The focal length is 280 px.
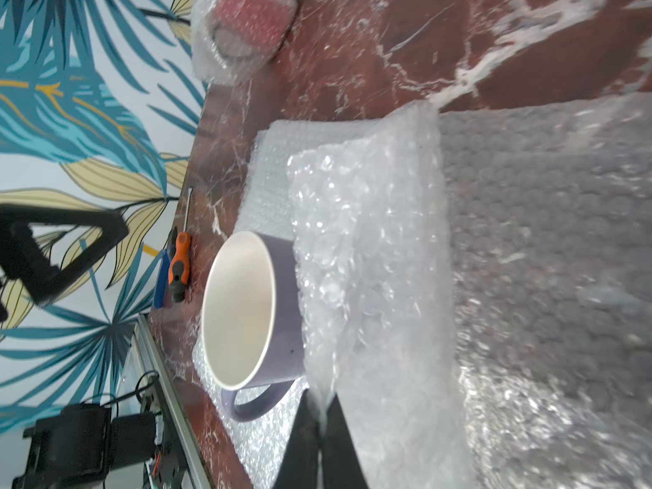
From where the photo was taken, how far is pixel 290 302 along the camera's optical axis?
14.6 centimetres

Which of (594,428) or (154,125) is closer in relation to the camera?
(594,428)

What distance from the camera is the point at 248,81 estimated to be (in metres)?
0.439

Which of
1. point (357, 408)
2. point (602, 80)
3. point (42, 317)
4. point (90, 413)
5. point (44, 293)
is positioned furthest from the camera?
point (42, 317)

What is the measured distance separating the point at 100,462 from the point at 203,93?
660 millimetres

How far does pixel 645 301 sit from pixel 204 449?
41.4 cm

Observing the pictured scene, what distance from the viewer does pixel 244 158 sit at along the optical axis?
1.325 feet

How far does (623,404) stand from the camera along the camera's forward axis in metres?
0.116

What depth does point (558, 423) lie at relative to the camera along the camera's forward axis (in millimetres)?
128

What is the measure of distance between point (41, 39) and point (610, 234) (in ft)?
2.521

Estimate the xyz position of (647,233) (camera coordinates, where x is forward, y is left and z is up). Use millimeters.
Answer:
(120, -132, 4)

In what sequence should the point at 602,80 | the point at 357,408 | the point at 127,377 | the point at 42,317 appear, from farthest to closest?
the point at 127,377 → the point at 42,317 → the point at 602,80 → the point at 357,408

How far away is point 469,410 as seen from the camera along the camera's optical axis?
5.99 inches

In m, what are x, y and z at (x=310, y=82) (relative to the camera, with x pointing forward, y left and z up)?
(0.315, 0.018, 0.169)

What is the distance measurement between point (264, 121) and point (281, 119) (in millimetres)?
43

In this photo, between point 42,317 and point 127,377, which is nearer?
point 42,317

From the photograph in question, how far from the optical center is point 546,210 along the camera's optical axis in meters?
0.145

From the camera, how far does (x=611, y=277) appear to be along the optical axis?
0.125m

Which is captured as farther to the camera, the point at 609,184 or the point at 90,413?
the point at 90,413

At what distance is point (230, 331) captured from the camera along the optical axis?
19.3cm

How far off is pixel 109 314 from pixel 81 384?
162 millimetres

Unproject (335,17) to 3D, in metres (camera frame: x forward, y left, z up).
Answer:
(0.301, -0.010, 0.226)

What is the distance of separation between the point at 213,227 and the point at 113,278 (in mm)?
355
